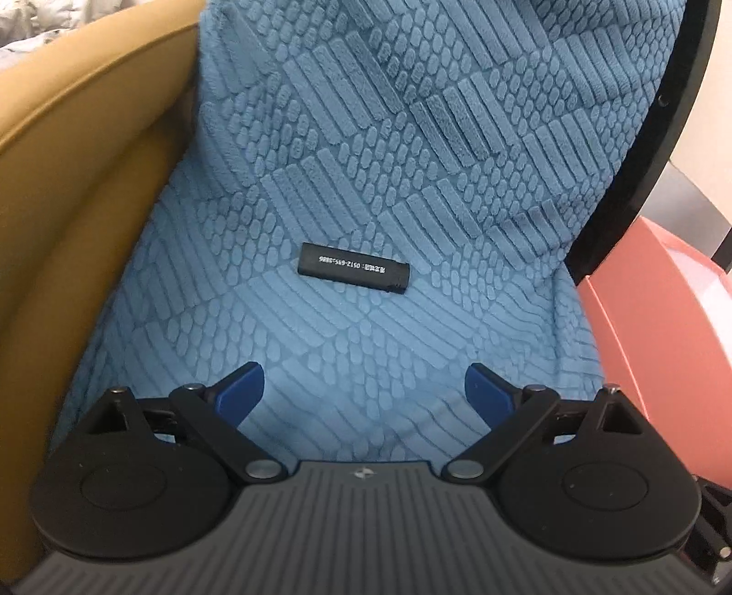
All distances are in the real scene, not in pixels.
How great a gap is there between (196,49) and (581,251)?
14.48 inches

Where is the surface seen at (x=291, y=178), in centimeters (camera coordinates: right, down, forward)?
(-5.1, -7.5, 22.2)

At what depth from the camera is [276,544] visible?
0.040m

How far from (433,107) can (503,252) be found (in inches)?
5.44

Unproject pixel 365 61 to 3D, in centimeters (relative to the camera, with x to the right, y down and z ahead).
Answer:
(0.0, -14.2, 18.1)

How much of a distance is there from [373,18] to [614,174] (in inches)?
9.15

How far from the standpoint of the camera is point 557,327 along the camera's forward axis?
0.874 feet

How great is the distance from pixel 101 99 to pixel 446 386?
24.5cm

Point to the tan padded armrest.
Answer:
(68, 183)

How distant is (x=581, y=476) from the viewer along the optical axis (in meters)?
0.050

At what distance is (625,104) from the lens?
0.183 meters

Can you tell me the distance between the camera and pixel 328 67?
0.181 metres

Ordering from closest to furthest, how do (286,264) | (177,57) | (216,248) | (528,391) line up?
1. (528,391)
2. (177,57)
3. (216,248)
4. (286,264)

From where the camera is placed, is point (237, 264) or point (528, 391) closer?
point (528, 391)

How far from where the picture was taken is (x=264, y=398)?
0.555 ft

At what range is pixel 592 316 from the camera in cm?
28.0

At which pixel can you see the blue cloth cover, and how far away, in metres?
[411,137], 0.219 metres

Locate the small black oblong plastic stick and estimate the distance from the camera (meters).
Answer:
[353,273], 0.243 meters

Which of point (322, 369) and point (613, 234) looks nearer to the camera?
point (322, 369)

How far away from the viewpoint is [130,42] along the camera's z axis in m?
0.100
